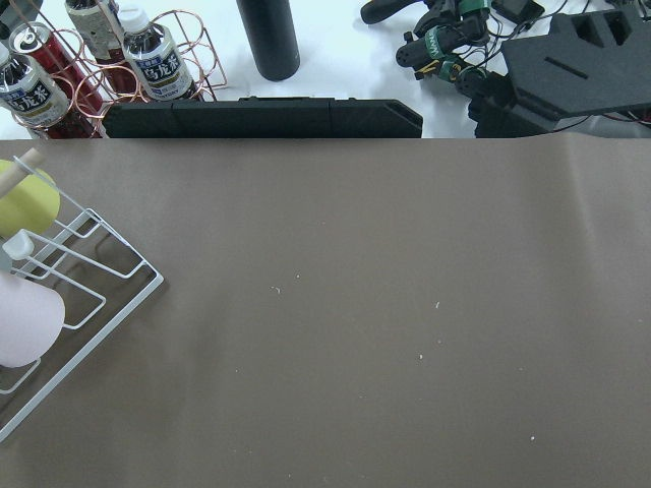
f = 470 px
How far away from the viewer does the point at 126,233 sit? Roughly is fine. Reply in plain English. Estimated at 546 mm.
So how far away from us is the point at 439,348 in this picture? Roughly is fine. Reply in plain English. Close to 463 mm.
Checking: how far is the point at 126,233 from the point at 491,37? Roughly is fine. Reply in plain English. ~586 mm
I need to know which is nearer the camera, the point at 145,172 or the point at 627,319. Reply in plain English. The closer one is the point at 627,319.
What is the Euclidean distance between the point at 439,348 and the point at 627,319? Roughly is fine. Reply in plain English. About 183 mm.
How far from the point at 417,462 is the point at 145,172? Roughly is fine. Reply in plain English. They're about 442 mm apart.
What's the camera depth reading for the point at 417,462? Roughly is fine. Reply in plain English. Somewhere near 425 mm.
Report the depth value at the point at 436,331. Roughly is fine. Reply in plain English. 469 mm.
